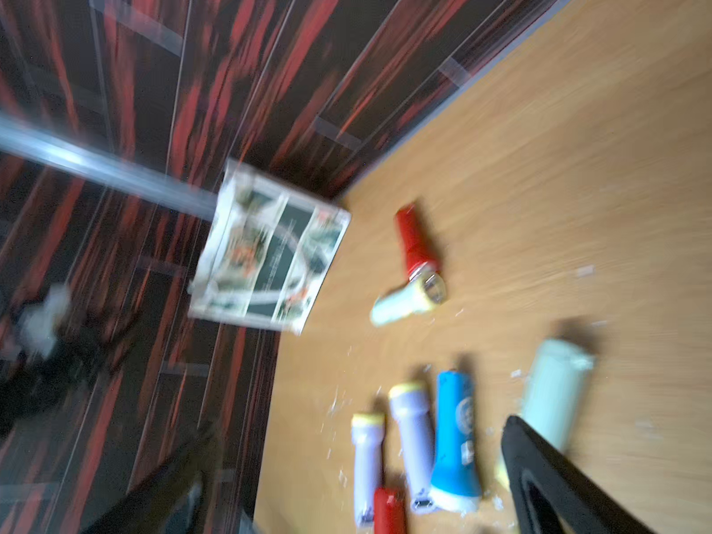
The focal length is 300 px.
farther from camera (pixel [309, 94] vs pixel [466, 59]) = pixel [309, 94]
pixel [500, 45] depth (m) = 0.427
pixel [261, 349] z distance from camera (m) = 0.873
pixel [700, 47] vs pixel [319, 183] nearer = pixel [700, 47]
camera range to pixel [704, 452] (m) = 0.197
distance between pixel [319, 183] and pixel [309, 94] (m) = 0.246
